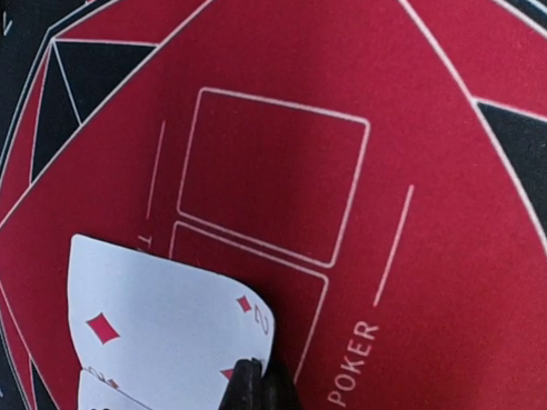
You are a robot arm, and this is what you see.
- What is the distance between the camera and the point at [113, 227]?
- roughly 114 mm
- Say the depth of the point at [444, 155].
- roughly 75 mm
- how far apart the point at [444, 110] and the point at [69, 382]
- roughly 172 mm
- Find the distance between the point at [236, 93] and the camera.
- roughly 92 mm
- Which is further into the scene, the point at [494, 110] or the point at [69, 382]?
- the point at [69, 382]
